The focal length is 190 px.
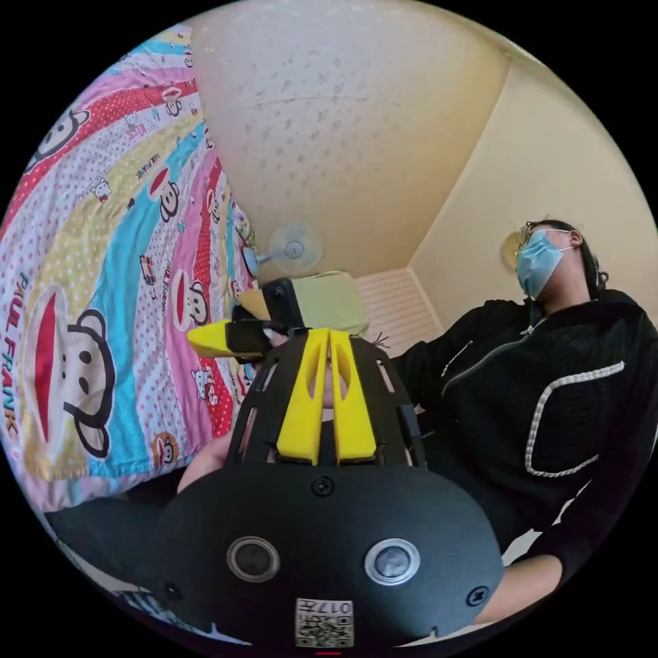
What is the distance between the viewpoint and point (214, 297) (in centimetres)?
84.8

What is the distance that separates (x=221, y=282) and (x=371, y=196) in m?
1.81

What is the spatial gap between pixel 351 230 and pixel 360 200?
0.46 metres

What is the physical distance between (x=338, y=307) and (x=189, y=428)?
8.413ft

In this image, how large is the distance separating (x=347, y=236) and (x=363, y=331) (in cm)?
136.1

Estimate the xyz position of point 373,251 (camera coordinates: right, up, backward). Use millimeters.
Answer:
(625, 1279, -2719)

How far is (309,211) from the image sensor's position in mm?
1823

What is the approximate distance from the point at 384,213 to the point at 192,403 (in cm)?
255.5

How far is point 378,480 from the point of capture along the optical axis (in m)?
0.05

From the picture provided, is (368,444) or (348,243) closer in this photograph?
(368,444)

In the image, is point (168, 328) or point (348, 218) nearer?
point (168, 328)

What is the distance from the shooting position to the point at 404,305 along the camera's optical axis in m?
3.26

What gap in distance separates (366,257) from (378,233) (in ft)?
1.61

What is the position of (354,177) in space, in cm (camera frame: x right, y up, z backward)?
(22.8, 155.6, -152.0)

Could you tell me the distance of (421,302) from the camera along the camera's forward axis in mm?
3329

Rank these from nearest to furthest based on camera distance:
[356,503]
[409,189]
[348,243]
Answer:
1. [356,503]
2. [409,189]
3. [348,243]

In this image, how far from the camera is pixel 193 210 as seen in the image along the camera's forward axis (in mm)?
702

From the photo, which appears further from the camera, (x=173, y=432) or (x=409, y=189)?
(x=409, y=189)

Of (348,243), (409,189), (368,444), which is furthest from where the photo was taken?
(348,243)

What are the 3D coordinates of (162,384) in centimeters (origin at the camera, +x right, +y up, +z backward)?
(-44.2, -12.6, -38.8)

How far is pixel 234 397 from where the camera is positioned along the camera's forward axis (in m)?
0.73

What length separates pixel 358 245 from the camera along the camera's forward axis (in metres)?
2.54

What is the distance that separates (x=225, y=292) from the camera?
3.333ft
